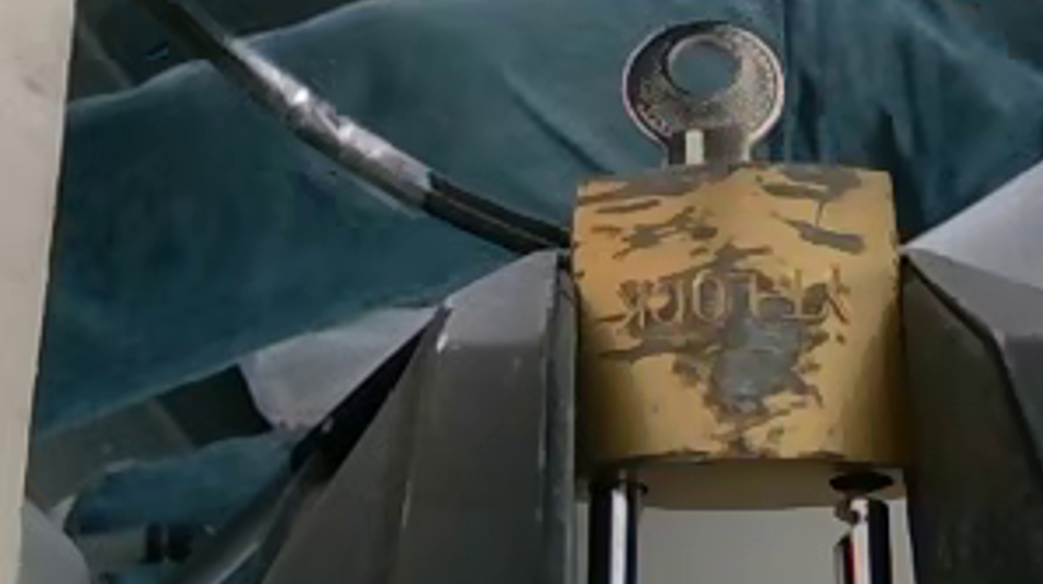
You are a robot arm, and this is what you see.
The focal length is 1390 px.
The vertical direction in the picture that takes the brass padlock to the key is up.
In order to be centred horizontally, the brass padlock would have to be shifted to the left.
